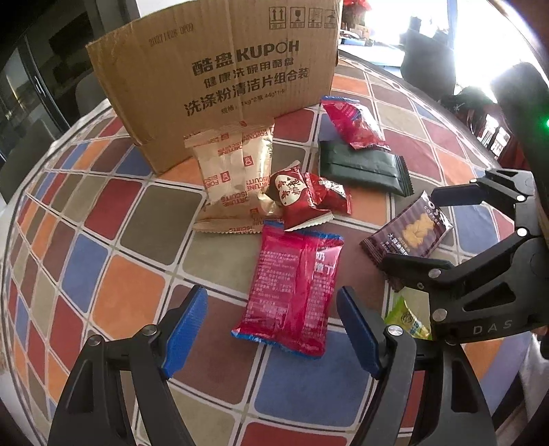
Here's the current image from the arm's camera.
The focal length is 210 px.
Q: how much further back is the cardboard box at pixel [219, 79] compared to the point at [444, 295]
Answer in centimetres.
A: about 6.4 cm
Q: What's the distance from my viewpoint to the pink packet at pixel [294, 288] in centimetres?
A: about 11.8 cm
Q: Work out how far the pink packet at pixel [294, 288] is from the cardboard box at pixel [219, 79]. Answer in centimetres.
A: about 17.0 cm
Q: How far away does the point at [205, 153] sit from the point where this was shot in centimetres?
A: about 13.1 cm
